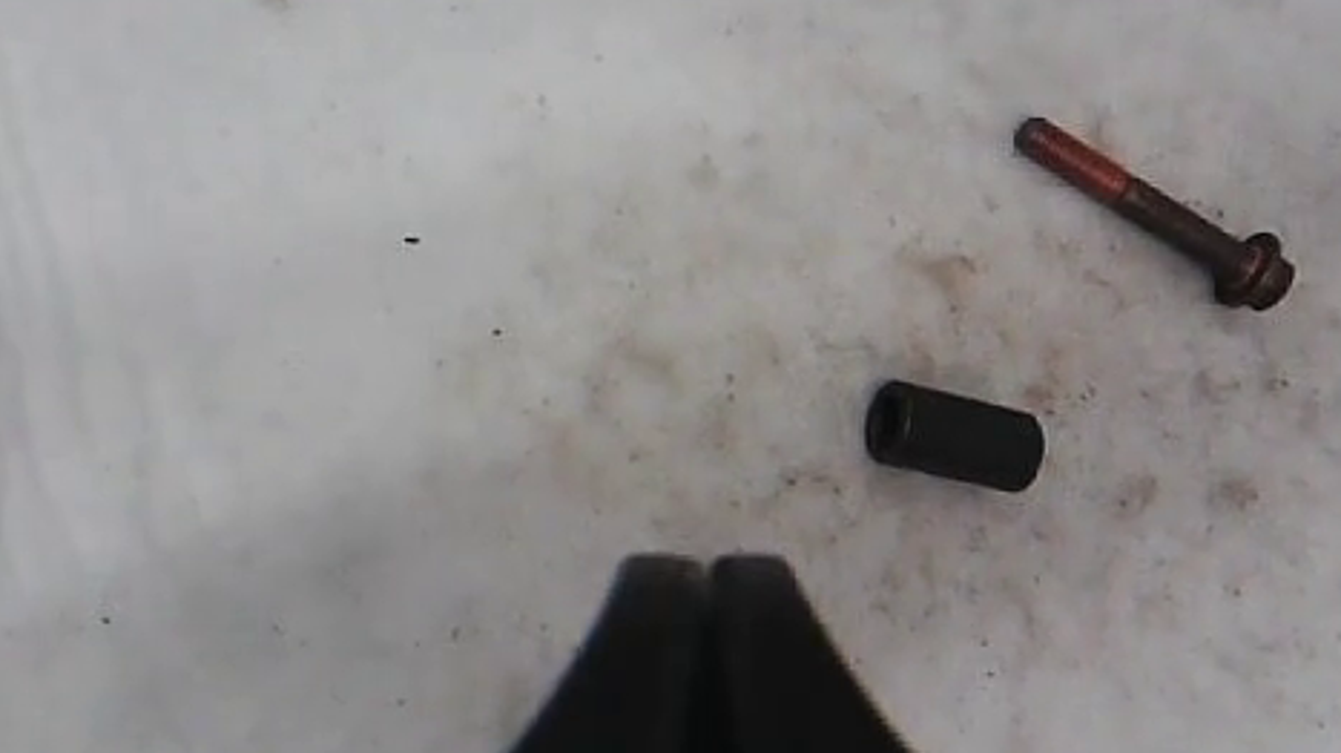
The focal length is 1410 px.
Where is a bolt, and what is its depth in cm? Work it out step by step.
Position in the image: (1250, 268)
Endpoints: (1026, 157), (1288, 289)
Span in pixels = √((1288 − 1026)² + (289 − 157)²) = 293 px
True span ≈ 7.0 cm
Distance = focal length × true span / span in pixels = 1410 × 7.0 / 293 = 33.7 cm
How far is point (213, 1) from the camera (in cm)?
26.8
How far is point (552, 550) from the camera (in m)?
0.268
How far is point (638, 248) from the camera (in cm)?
29.0
